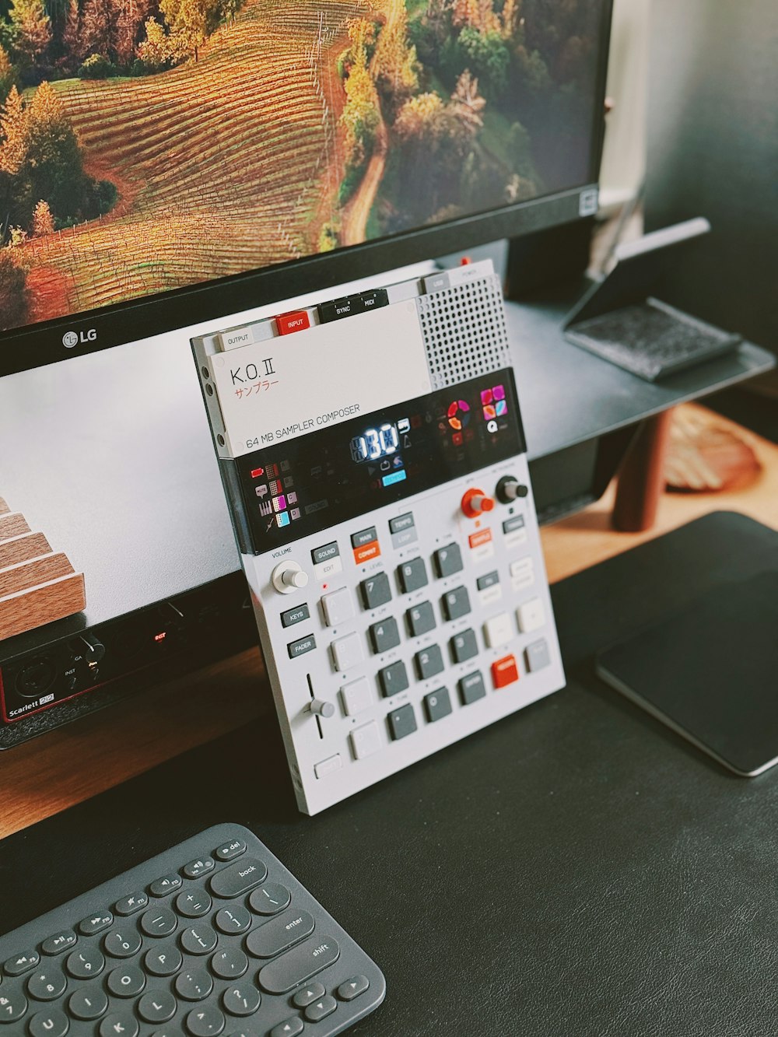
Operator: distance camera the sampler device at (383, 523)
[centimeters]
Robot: Around 76.5 centimeters.
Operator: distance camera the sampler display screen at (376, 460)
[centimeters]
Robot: Around 75.9 centimeters.
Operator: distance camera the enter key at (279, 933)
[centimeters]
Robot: Around 70.2 centimeters.
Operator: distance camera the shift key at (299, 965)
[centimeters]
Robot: Around 69.0 centimeters.
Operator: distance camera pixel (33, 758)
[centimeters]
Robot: Around 82.1 centimeters.
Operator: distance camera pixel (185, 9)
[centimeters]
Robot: Around 71.7 centimeters.
